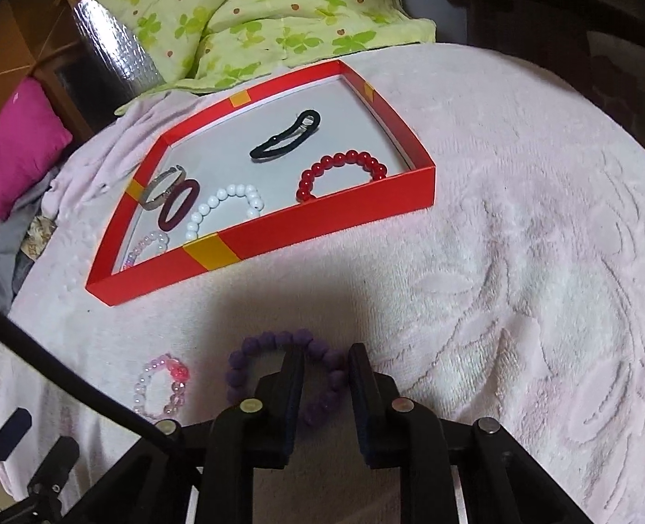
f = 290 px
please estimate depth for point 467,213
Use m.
about 0.16 m

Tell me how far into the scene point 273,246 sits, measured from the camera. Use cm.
about 17 cm

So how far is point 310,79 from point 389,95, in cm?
about 11 cm

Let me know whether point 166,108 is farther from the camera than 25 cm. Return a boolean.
true

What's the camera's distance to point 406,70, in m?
about 0.33 m

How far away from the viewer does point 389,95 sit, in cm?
about 27 cm

